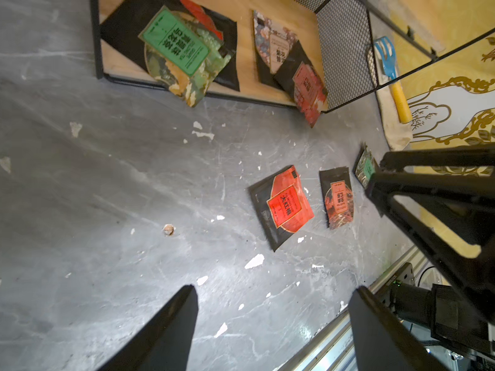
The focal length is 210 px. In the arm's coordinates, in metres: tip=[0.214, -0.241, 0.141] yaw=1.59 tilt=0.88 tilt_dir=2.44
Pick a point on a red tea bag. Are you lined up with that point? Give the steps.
Red tea bag: at (286, 207)
Where the gripper would land if lowered straight down: (184, 253)
Offset right in the image ≈ 0.127 m
Offset up in the image ≈ 0.043 m
Image right, in the arm's axes = (cos(yaw), sin(yaw)) = (cos(1.59), sin(1.59)) = (-0.019, 1.000)
Image up, in the arm's axes = (-sin(yaw), cos(yaw)) = (-1.000, -0.019)
Move = offset right * image right + offset up * image up = 0.127 * (-0.019, 1.000) + 0.043 * (-1.000, -0.019) = (-0.045, 0.126) m
Goal = tip + move = (0.214, -0.241) + (-0.045, 0.126) = (0.169, -0.115) m
Distance to move = sqrt((-0.045)^2 + 0.126^2) = 0.134 m
Lined up (within 0.02 m)? 0.134 >= 0.02, so no
